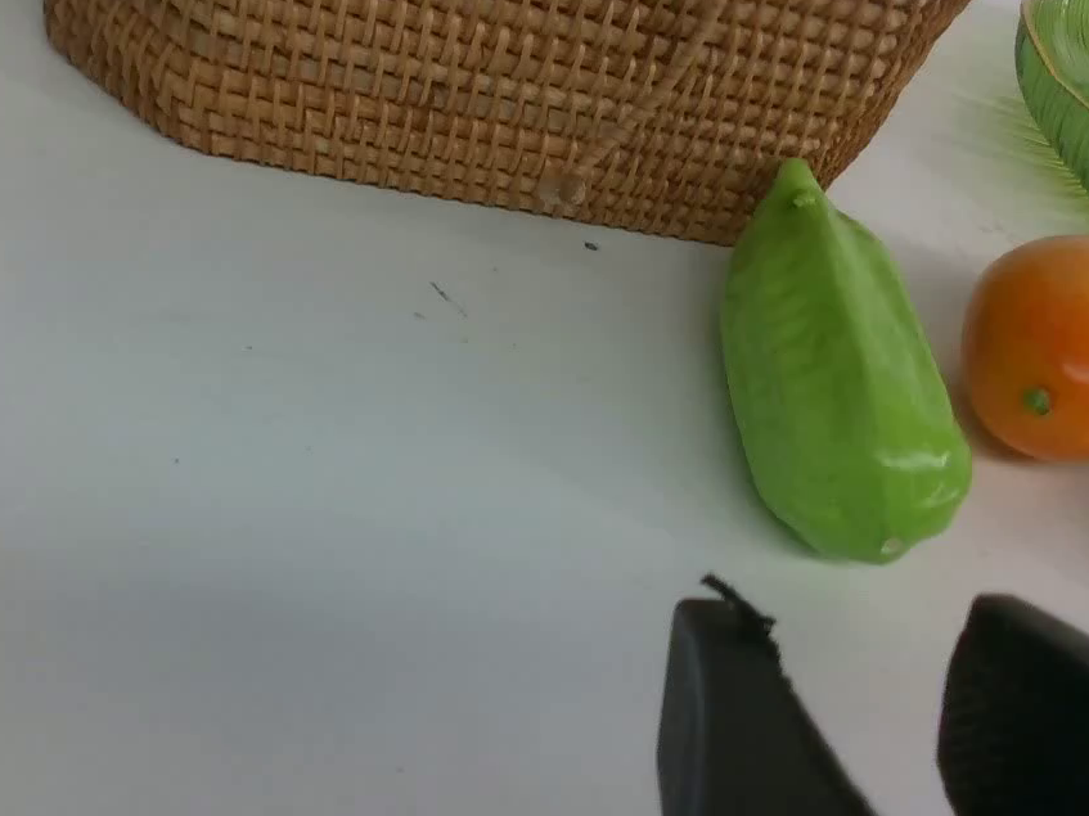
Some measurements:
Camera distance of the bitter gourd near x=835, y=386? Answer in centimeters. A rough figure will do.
27
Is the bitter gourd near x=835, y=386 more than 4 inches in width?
nope
